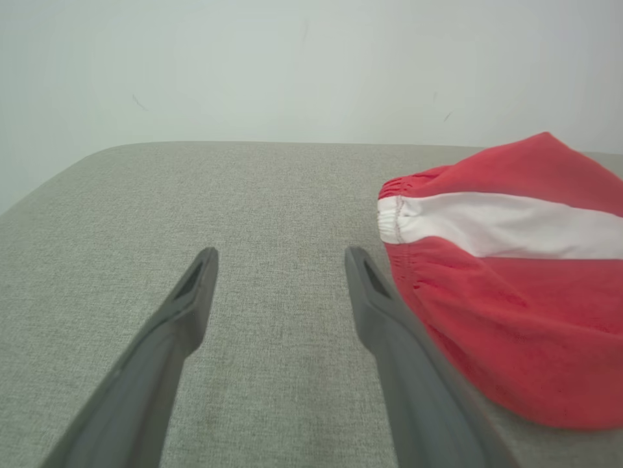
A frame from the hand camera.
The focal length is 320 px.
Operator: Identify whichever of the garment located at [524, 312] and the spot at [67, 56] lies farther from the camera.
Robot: It's the spot at [67, 56].
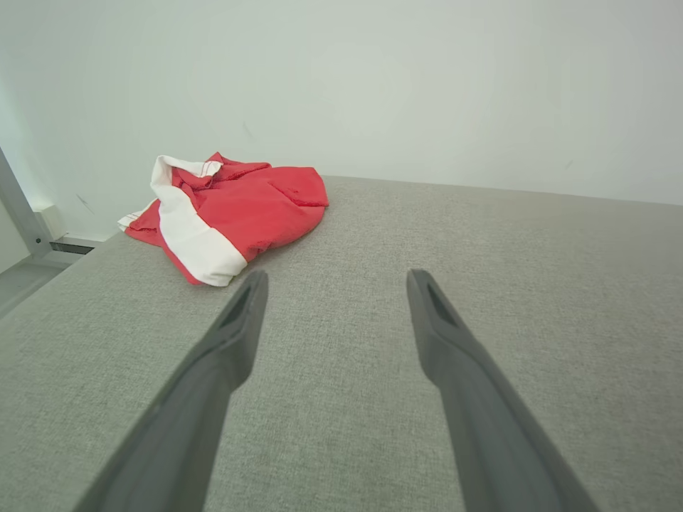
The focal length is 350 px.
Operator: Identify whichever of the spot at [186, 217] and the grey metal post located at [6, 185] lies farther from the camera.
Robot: It's the grey metal post located at [6, 185].
